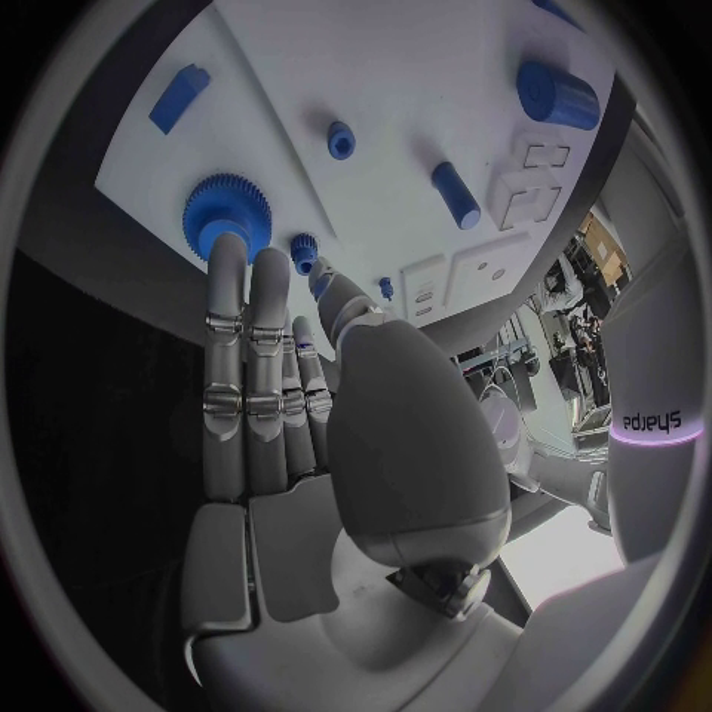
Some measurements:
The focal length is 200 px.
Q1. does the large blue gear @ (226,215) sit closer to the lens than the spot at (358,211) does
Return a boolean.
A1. True

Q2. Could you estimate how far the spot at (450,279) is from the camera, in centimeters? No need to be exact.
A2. 23 cm.

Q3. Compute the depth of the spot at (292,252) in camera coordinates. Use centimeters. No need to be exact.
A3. 14 cm.

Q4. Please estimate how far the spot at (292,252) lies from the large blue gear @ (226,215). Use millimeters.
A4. 57 mm.

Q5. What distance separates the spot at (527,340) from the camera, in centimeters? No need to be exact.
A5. 118 cm.

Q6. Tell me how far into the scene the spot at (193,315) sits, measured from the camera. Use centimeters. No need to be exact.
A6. 18 cm.

